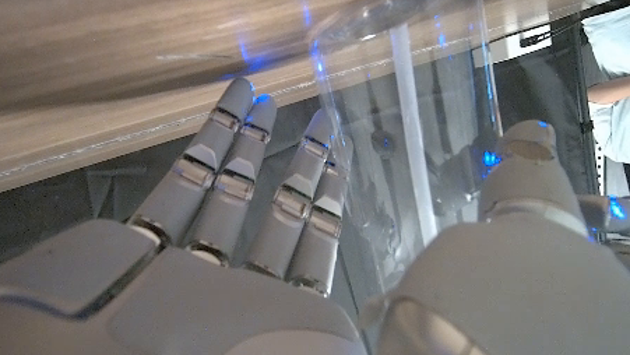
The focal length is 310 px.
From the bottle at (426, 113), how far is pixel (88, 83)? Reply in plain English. A string stretched from the bottle at (426, 113) to pixel (88, 83) would measure 12.0 centimetres.
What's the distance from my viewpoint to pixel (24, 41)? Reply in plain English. Relative to the camera, pixel (24, 41) sits at a depth of 6.2 centimetres.
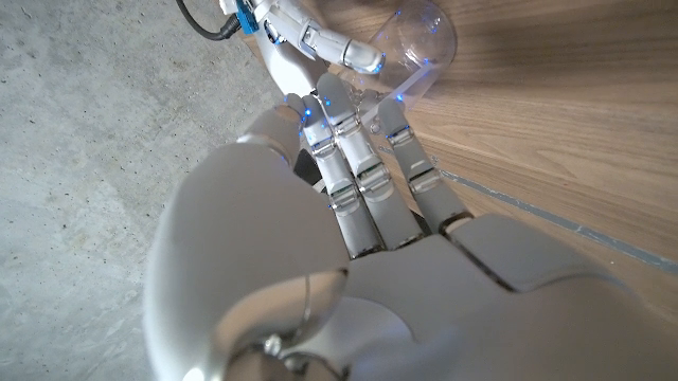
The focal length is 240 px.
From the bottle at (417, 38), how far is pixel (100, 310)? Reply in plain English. A string stretched from the bottle at (417, 38) to pixel (100, 310) would measure 109.5 centimetres.
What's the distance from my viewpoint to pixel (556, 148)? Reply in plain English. Relative to the camera, pixel (556, 148) sits at a depth of 21.3 centimetres.
